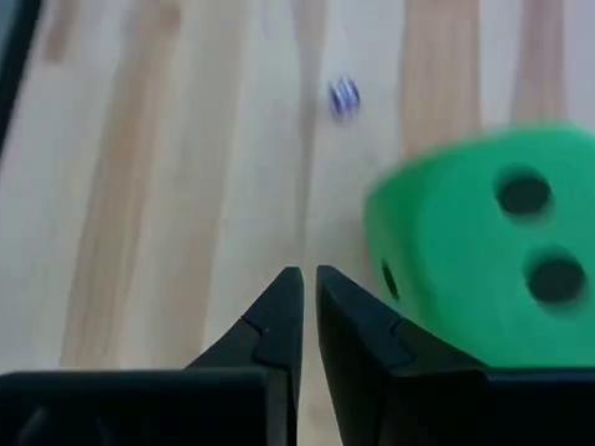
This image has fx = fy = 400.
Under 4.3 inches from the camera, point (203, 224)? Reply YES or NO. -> NO
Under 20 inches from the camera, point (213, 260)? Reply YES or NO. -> YES
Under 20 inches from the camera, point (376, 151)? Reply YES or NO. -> YES
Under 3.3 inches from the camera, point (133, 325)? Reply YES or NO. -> NO
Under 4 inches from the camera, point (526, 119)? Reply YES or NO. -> NO
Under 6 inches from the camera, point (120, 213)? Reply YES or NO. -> NO
